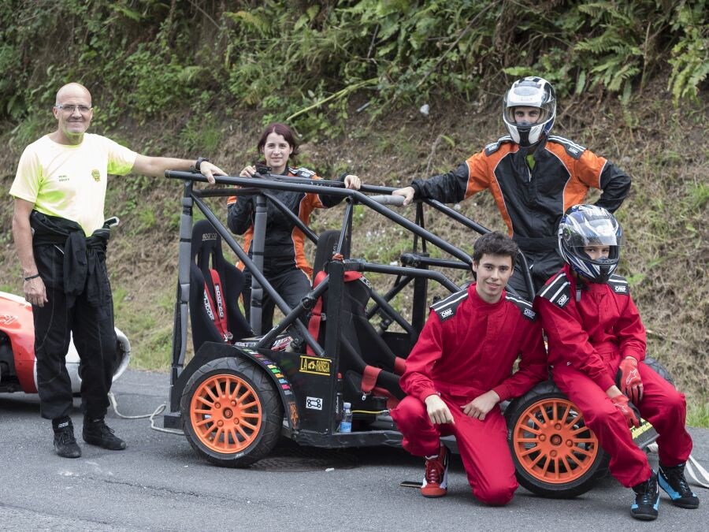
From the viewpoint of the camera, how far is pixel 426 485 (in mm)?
5066

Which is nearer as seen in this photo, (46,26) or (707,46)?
(707,46)

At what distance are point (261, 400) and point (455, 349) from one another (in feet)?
3.75

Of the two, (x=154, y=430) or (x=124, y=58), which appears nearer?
(x=154, y=430)

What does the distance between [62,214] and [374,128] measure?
6.45m

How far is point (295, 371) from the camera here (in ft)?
18.5

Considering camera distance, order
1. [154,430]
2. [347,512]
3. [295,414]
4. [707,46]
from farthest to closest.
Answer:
[707,46]
[154,430]
[295,414]
[347,512]

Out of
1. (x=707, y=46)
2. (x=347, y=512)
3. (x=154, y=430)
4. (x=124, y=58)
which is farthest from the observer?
(x=124, y=58)

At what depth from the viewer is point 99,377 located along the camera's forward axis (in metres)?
6.09

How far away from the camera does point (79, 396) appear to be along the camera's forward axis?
297 inches

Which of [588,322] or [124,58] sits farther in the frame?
[124,58]

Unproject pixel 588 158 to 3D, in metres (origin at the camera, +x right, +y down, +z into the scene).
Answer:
(1.44, -0.66, 6.07)

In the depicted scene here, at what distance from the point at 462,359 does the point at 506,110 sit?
1703 mm

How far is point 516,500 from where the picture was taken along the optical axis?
502cm

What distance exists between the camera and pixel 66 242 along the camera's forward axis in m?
5.79

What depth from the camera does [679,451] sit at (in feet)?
16.0

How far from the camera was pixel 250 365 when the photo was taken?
5664 millimetres

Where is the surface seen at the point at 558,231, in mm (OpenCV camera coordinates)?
(1068, -181, 5168)

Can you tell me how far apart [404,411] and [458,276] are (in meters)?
5.47

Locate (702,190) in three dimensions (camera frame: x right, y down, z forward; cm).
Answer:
(320, -70, 910)

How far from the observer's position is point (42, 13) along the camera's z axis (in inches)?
626

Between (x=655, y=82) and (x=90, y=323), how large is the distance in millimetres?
6583

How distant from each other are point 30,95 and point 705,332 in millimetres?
11374
